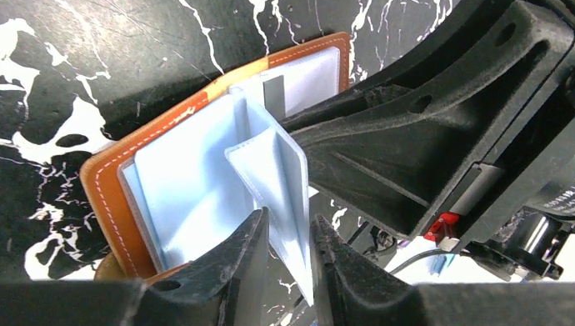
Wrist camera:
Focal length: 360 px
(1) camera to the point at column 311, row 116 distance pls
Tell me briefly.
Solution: Roughly 16.9 cm.
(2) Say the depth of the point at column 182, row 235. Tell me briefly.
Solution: Maybe 15.3 cm.
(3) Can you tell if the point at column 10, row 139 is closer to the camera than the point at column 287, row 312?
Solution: yes
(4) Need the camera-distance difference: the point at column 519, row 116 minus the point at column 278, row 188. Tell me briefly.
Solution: Around -2.8 cm, I think.
